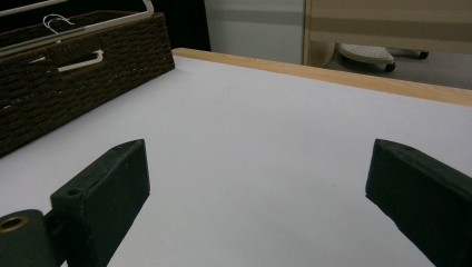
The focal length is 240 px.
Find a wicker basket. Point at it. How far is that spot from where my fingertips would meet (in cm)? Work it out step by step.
Where the fingertips would meet: pixel (254, 147), depth ~ 11.2 cm
Wicker basket: pixel (48, 96), depth ~ 37.9 cm
Ahead = object depth - fingertip depth = 37.9 - 11.2 = 26.7 cm
Right of the fingertips ~ -30.5 cm
Down from the fingertips ~ -6.5 cm
Straight-line distance = sqrt(ahead**2 + right**2 + down**2) = sqrt(26.7**2 + (-30.5)**2 + (-6.5)**2) = 41.1 cm
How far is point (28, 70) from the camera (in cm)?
35.1
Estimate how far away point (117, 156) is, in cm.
7.6
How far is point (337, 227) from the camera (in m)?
0.216
